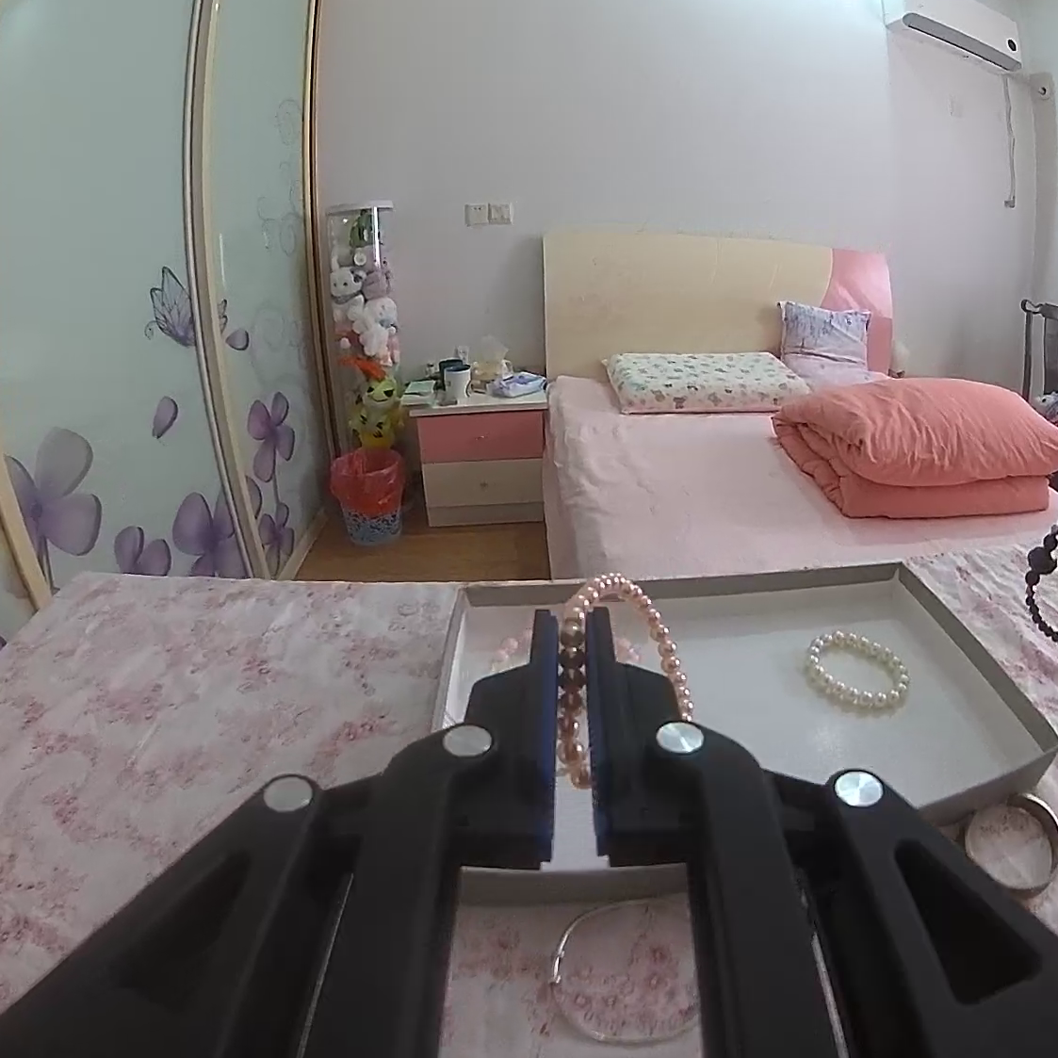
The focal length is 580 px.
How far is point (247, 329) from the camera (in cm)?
146.3
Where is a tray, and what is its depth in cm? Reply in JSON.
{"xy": [968, 740], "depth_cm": 25.7}
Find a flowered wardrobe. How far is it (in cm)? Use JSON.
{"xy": [167, 379], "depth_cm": 109.7}
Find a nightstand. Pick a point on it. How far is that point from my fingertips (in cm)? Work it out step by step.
Where the fingertips would meet: pixel (569, 636), depth ~ 13.1 cm
Nightstand: pixel (480, 447), depth ~ 196.7 cm
Forward = object depth - fingertip depth = 196.7 - 13.1 = 183.6 cm
Right of the fingertips ~ -30.8 cm
Down from the fingertips ~ -16.6 cm
Distance = sqrt(forward**2 + right**2 + down**2) = sqrt(183.6**2 + (-30.8)**2 + (-16.6)**2) = 186.9 cm
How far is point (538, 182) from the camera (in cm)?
197.0
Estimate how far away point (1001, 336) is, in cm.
235.4
